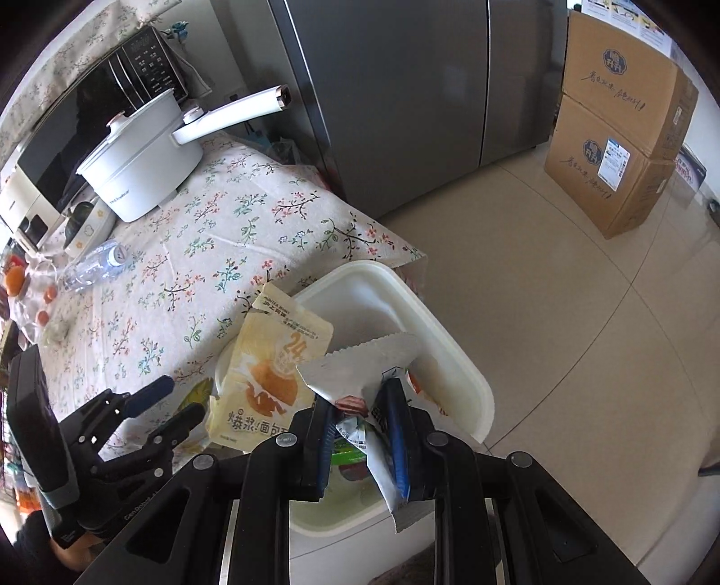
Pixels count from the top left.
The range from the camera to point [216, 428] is 161mm.
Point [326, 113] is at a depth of 348mm.
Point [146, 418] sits 225mm from the camera.
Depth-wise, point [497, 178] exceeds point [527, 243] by 105mm.
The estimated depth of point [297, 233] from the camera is 263mm.
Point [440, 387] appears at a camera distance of 286mm.
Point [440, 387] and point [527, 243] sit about 500mm from each other.
